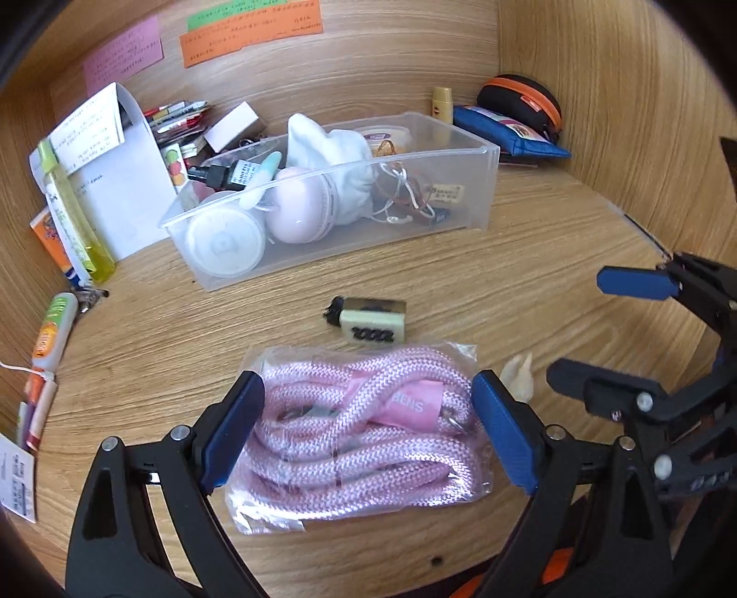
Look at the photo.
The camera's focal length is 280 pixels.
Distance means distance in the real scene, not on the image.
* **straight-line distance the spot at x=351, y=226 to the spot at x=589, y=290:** 19.5 cm.
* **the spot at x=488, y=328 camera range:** 16.3 cm.
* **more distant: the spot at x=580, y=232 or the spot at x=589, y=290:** The spot at x=580, y=232.
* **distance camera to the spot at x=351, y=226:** 20.6 cm.
